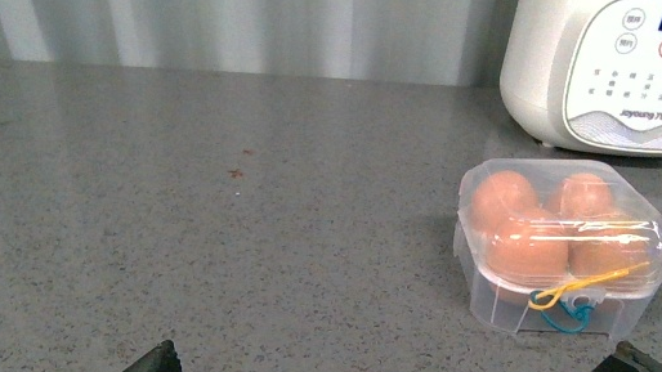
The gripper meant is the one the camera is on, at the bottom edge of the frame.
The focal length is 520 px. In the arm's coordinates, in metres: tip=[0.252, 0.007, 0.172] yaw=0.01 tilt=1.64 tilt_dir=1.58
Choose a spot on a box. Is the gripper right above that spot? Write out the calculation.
Box: pixel (563, 247)
Spot straight below the gripper: below the image
Gap right in the image: about 0.103 m
Gap up in the image: about 0.147 m
Image right, in the arm's axes = (cos(yaw), sin(yaw)) = (cos(0.01), sin(0.01)) = (1.000, 0.010)
Image up, in the arm's axes = (-sin(yaw), cos(yaw)) = (-0.010, 1.000)
Move = gap right * image right + gap up * image up = 0.103 * (1.000, 0.010) + 0.147 * (-0.010, 1.000) = (0.102, 0.148) m
Goal = tip + move = (0.252, 0.007) + (0.102, 0.148) = (0.354, 0.155) m
Length of the move = sqrt(0.102^2 + 0.148^2) = 0.180 m
Lined up (within 0.02 m)? 0.180 >= 0.02, so no
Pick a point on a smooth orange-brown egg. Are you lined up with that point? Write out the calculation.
Smooth orange-brown egg: pixel (505, 193)
Spot straight below the gripper: below the image
Gap right in the image: about 0.083 m
Gap up in the image: about 0.185 m
Image right, in the arm's axes = (cos(yaw), sin(yaw)) = (cos(0.01), sin(0.01)) = (1.000, 0.010)
Image up, in the arm's axes = (-sin(yaw), cos(yaw)) = (-0.010, 1.000)
Move = gap right * image right + gap up * image up = 0.083 * (1.000, 0.010) + 0.185 * (-0.010, 1.000) = (0.081, 0.186) m
Goal = tip + move = (0.252, 0.007) + (0.081, 0.186) = (0.333, 0.193) m
Length of the move = sqrt(0.081^2 + 0.186^2) = 0.203 m
Lined up (within 0.02 m)? 0.203 >= 0.02, so no
